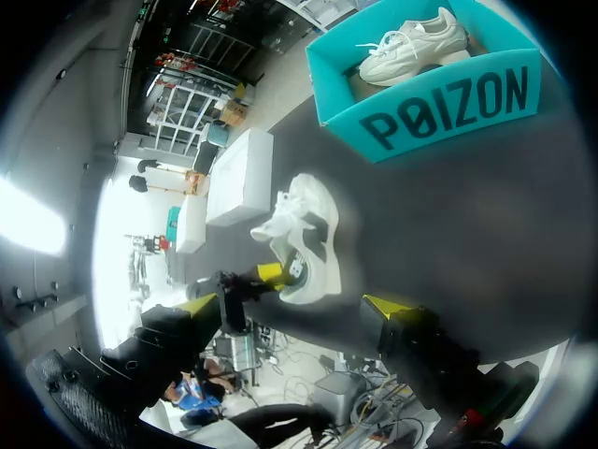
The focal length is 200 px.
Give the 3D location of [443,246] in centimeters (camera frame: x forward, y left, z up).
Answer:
(24.5, -23.8, -3.3)

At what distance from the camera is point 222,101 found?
2728mm

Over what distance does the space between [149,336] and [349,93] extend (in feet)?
1.771

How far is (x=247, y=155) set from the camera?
58.0 cm

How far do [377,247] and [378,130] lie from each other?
0.671 feet

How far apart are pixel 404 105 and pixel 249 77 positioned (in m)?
4.421

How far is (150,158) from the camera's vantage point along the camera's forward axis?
367.4cm

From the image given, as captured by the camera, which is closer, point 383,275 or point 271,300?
point 383,275

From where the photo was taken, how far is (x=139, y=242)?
1350 mm

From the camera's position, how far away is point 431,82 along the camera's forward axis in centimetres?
14.4

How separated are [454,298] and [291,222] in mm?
326

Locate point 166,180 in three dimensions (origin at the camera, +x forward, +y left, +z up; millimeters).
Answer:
(3979, 3050, 1100)

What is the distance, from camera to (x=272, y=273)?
34.8 cm

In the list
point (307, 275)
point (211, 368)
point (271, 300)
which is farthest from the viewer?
point (211, 368)

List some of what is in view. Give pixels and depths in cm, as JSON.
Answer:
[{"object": "table shoe", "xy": [304, 230], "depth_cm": 38.0}, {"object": "white box", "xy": [238, 173], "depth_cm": 61.1}]

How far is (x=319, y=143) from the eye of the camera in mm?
485

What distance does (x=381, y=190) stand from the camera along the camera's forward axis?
34.4cm

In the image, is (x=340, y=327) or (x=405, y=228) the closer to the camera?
(x=405, y=228)
